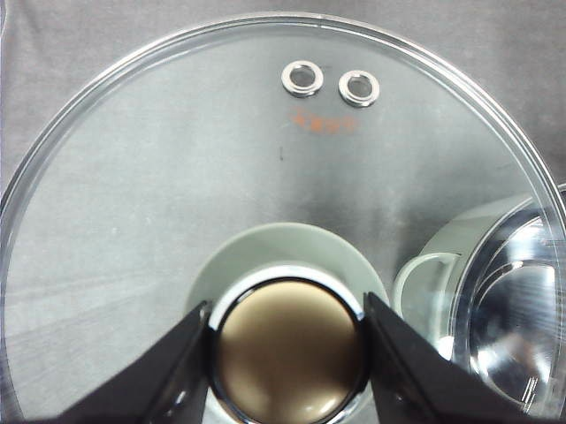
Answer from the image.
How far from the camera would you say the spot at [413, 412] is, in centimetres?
about 6.8cm
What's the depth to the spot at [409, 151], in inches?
about 17.4in
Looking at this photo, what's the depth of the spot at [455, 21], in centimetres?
about 46.9cm
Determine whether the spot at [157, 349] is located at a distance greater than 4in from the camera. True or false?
false
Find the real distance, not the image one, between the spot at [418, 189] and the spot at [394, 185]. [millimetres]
about 26mm
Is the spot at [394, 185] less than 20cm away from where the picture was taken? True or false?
false
